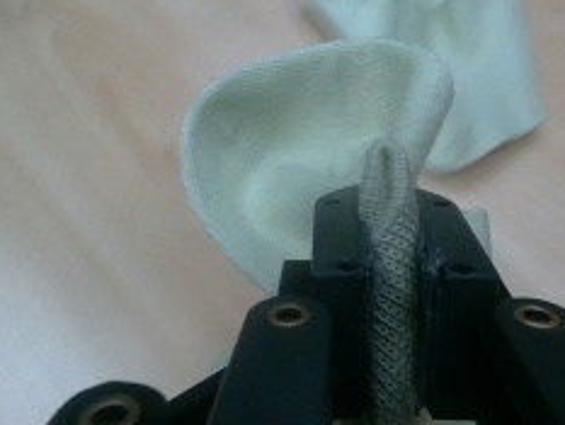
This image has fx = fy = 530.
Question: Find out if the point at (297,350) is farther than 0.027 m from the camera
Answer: Yes

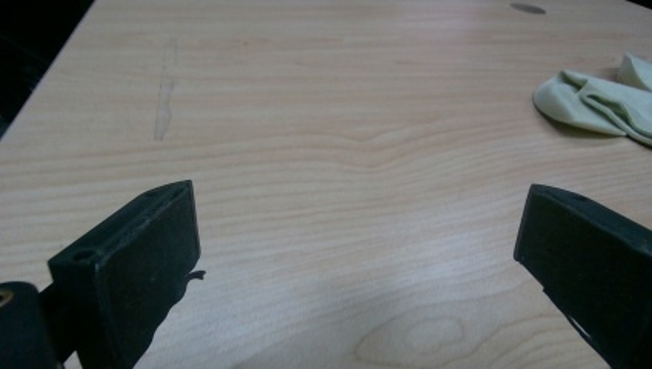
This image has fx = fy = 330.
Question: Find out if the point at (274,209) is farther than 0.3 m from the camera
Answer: No

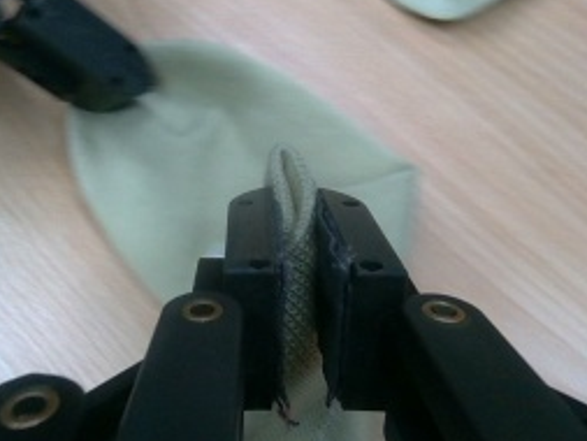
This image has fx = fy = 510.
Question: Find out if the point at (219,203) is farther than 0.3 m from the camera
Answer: No

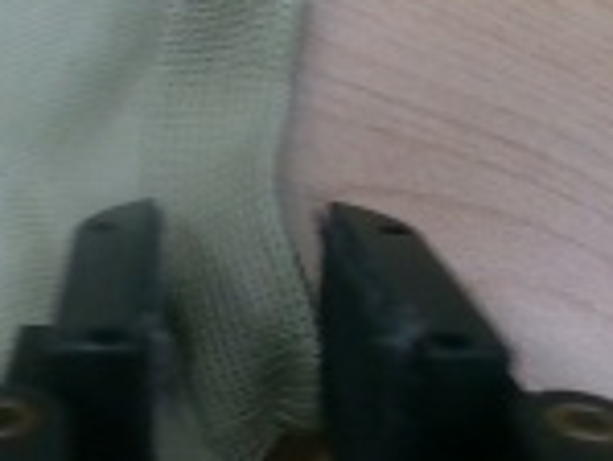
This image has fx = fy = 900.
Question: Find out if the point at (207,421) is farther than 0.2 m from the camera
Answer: No

